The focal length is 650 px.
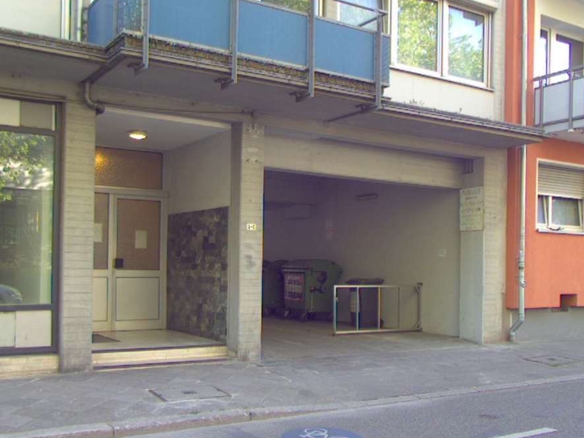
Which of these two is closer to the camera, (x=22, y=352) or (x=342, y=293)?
(x=22, y=352)

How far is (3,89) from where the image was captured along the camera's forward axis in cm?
765

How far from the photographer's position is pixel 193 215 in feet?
34.2

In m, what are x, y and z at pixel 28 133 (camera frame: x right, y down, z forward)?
(-3.44, -1.07, 8.27)

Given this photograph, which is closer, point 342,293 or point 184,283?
point 184,283

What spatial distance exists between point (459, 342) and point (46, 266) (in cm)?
740

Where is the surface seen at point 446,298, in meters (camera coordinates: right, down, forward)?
(3.05, 1.55, 13.21)

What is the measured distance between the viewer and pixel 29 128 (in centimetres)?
792

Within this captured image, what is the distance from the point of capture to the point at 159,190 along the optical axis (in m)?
11.4

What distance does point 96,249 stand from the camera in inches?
421

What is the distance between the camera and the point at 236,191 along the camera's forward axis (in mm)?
9412

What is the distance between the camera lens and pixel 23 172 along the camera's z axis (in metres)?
9.04

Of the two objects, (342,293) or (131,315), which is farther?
(342,293)

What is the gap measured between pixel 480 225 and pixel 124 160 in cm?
664

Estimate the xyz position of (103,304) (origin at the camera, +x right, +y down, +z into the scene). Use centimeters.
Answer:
(-320, 139, 1071)

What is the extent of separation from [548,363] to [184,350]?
18.5ft

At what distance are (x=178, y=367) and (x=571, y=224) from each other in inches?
382

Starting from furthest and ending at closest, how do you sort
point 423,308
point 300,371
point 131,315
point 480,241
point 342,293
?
point 342,293, point 423,308, point 480,241, point 131,315, point 300,371

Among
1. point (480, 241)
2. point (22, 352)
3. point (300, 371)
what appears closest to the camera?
point (22, 352)

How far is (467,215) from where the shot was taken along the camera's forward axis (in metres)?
12.7

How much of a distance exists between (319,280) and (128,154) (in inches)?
235

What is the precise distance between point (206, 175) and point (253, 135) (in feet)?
3.43

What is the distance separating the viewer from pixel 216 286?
9.75 m
